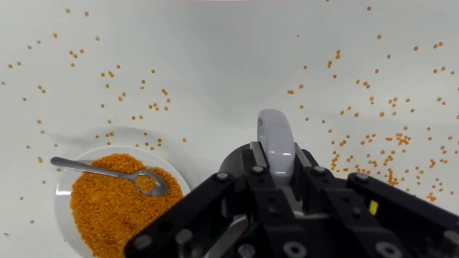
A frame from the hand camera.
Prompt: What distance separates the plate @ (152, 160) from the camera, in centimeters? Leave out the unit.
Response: 31.3

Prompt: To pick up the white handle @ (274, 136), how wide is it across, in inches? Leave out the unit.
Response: 0.8

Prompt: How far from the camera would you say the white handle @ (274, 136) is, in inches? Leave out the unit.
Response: 5.9

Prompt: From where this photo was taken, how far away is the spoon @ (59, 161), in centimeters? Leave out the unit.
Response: 30.2

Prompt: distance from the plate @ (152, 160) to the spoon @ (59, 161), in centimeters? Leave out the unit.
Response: 11.1

